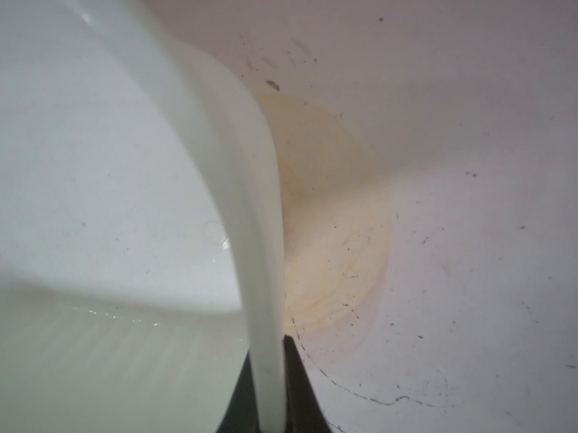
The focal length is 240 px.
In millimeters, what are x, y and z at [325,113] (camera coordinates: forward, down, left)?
(141, -56, -20)

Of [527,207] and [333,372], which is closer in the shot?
[527,207]

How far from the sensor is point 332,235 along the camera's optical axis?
0.501ft

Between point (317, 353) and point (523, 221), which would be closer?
point (523, 221)

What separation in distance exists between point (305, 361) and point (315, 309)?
3.9 centimetres

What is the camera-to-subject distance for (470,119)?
12.5 cm

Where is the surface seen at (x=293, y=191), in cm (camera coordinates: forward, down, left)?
(15.4, -1.5, -0.2)

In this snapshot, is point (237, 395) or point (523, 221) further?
point (523, 221)

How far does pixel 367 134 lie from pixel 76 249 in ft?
0.58

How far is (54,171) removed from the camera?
119 millimetres

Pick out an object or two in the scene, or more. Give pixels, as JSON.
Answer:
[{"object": "box", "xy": [263, 262]}]

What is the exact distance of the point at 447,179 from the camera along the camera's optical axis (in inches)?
5.20

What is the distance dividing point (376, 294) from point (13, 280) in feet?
0.73

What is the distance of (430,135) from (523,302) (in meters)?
0.09

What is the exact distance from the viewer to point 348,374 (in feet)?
0.55

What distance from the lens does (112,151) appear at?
0.11 meters

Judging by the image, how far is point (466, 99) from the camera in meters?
0.12

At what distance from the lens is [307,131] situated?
14.5cm
